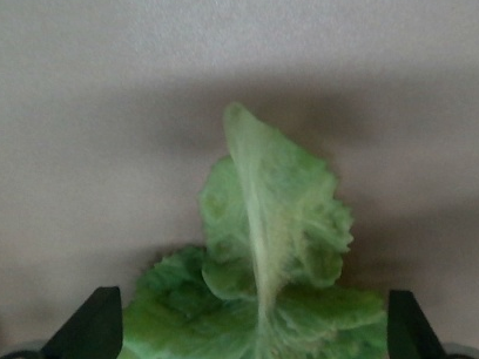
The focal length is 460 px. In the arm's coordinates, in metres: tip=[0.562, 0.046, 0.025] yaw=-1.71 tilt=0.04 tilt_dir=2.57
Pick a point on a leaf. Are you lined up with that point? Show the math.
Leaf: at (263, 311)
Going straight down, the gripper lands at: (261, 287)
Offset right in the image ≈ 0.000 m
Offset up in the image ≈ -0.010 m
Image right, in the arm's axes = (cos(yaw), sin(yaw)) = (cos(-1.71), sin(-1.71)) = (-0.139, -0.990)
Image up, in the arm's axes = (-sin(yaw), cos(yaw)) = (0.990, -0.139)
Move = offset right × image right + offset up × image up = 0.000 × (-0.139, -0.990) + (-0.010) × (0.990, -0.139) = (-0.010, 0.001) m
Target = tip + move = (0.562, 0.046) + (-0.010, 0.001) = (0.552, 0.047) m
Length of the move = √((-0.010)² + 0.001²) = 0.010 m
Lined up (within 0.02 m)? 0.010 < 0.02, so yes
